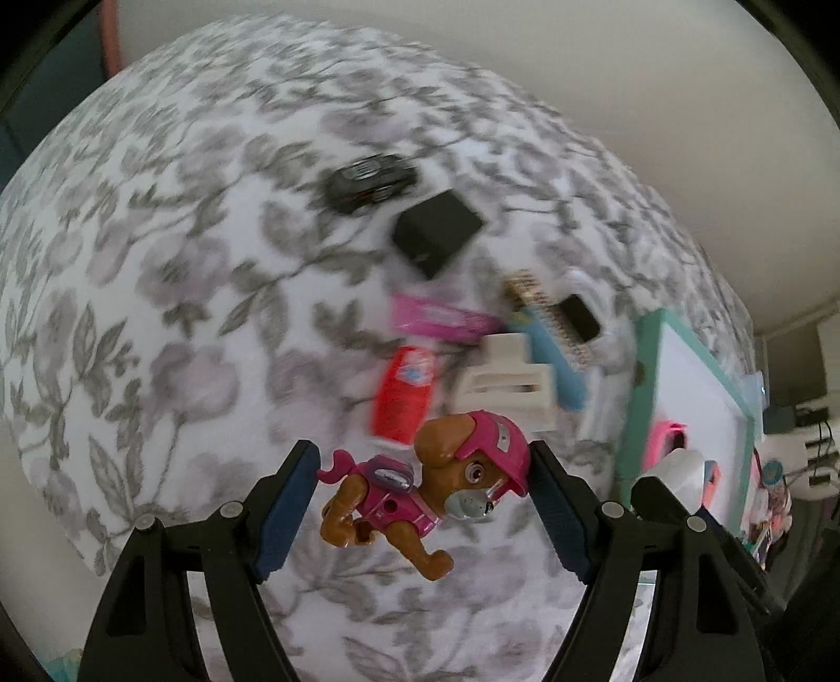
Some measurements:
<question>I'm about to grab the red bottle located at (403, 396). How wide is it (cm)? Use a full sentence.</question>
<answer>The span of the red bottle located at (403, 396) from edge to edge is 2.7 centimeters.</answer>
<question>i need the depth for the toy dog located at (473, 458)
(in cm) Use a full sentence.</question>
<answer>Relative to the camera, the toy dog located at (473, 458) sits at a depth of 10.0 centimeters.</answer>
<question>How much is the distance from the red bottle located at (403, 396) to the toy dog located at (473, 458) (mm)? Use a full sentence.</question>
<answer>The vector from the red bottle located at (403, 396) to the toy dog located at (473, 458) has a length of 67 millimeters.</answer>
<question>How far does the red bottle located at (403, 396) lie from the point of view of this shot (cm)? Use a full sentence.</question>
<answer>The depth of the red bottle located at (403, 396) is 16.1 centimeters.</answer>
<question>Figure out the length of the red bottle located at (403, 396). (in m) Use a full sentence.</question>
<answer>From one end to the other, the red bottle located at (403, 396) is roughly 0.051 meters.</answer>
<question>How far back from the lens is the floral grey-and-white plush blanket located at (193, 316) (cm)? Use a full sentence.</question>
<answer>In this image, the depth of the floral grey-and-white plush blanket located at (193, 316) is roughly 15.8 centimeters.</answer>
